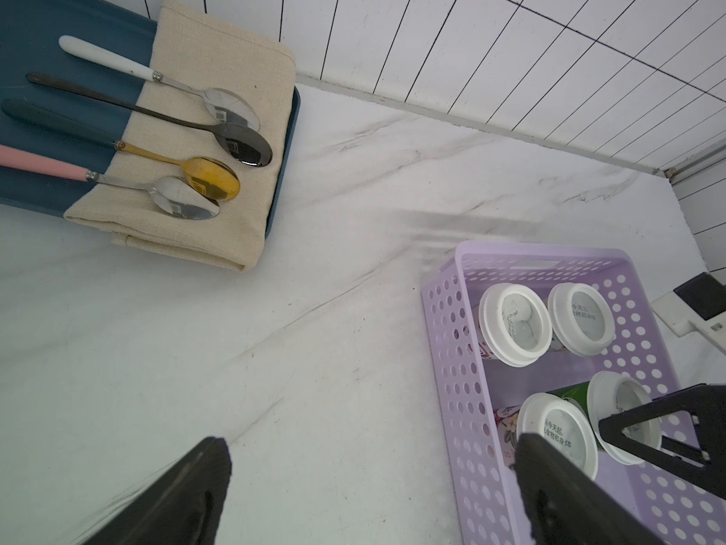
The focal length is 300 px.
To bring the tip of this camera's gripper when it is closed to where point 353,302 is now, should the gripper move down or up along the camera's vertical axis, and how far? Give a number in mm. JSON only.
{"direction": "up", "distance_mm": 22}

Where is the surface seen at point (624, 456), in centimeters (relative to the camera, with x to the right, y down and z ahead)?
(22.0, 14.5, 25.8)

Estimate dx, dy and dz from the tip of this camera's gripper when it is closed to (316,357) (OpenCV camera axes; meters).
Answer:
(-0.041, 0.022, 0.185)

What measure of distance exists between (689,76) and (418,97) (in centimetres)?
43.6

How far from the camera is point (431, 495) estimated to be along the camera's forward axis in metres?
0.28

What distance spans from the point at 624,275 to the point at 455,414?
264 millimetres

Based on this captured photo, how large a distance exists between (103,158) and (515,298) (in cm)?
39.0

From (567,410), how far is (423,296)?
155 mm

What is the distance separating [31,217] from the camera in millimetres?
238

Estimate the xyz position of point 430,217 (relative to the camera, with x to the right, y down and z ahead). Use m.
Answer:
(0.086, -0.065, 0.384)

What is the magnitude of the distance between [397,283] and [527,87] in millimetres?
357

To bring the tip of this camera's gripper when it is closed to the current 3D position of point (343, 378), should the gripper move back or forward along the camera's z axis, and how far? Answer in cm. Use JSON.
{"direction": "forward", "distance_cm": 18.7}

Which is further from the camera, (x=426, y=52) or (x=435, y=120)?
(x=435, y=120)

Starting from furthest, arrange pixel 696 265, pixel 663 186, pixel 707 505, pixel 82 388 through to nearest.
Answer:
pixel 663 186
pixel 696 265
pixel 707 505
pixel 82 388

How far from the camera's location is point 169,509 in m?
0.07

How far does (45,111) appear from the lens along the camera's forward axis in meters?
0.25

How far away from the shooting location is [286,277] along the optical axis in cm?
29.4

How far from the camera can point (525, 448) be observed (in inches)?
3.56

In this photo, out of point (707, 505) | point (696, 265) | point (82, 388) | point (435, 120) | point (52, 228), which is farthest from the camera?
point (696, 265)

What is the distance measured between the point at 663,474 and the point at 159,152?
589mm

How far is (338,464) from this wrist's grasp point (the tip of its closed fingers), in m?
0.19

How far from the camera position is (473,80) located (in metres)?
0.43

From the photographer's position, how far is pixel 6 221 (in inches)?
9.13

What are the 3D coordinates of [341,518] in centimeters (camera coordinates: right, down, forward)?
(-1.7, 18.6, 24.7)

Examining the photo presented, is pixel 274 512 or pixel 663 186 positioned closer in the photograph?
pixel 274 512

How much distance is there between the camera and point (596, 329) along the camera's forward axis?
31.2cm
